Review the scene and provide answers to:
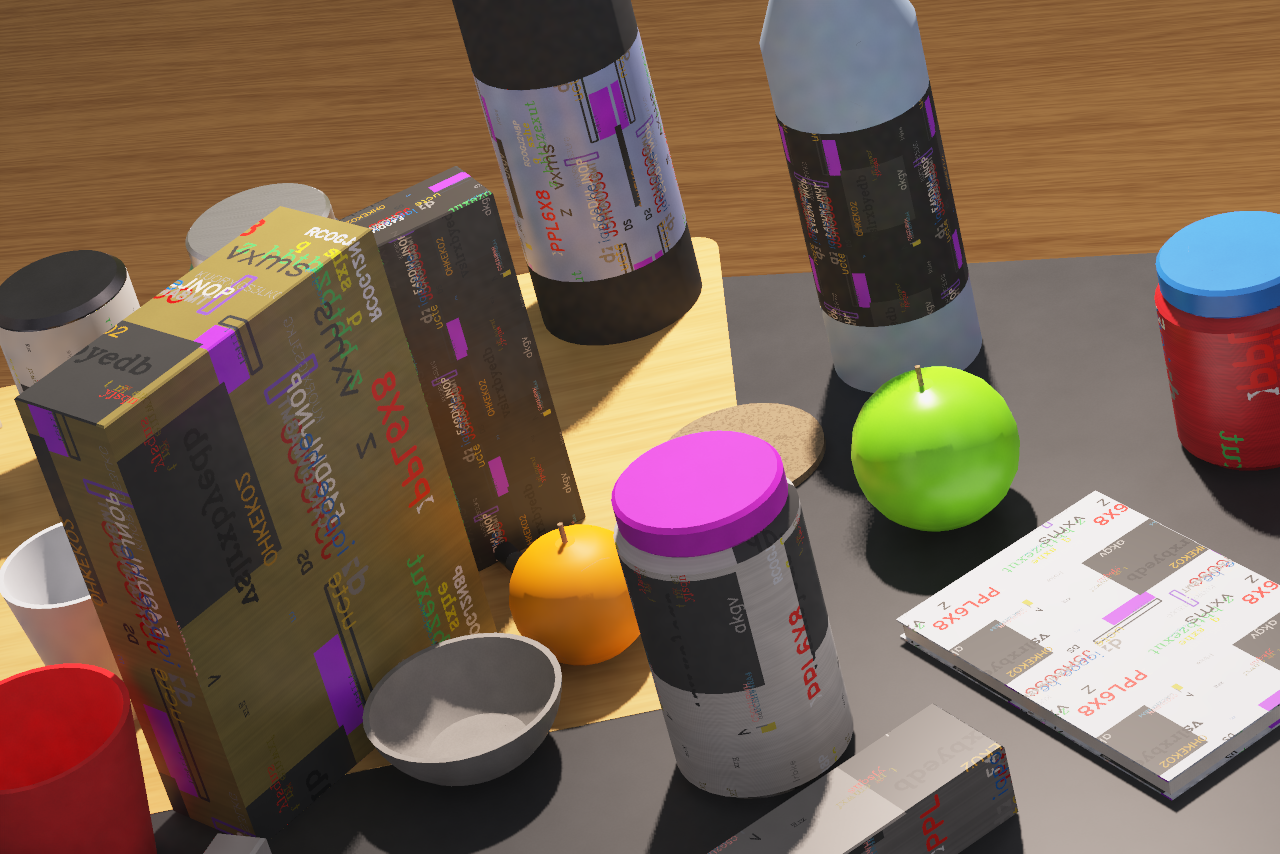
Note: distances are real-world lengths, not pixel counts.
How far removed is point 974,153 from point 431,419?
182.4 centimetres

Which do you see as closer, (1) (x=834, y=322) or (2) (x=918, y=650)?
(2) (x=918, y=650)

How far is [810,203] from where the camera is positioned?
1.674 metres

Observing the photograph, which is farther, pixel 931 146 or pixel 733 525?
pixel 931 146

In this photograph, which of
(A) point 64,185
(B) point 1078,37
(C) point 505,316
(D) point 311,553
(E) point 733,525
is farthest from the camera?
(A) point 64,185

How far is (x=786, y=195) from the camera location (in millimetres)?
3390

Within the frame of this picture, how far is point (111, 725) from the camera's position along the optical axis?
153.3cm

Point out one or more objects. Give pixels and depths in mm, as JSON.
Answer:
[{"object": "bowl", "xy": [465, 708], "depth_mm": 1569}, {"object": "box", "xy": [258, 514], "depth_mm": 1482}]

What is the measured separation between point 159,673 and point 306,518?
92mm

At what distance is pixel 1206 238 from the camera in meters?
1.582

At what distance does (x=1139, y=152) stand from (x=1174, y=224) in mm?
146

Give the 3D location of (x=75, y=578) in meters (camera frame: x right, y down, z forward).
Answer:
(-0.270, 0.072, 1.650)

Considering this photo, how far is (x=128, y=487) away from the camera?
1.423 meters

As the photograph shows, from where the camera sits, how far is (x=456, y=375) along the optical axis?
161.8 centimetres

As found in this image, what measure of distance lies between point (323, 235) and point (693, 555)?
0.230m

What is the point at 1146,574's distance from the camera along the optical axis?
153.1cm

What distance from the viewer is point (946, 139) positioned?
3411mm

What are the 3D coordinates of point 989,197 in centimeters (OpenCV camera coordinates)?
(33.4, -21.9, 329.8)
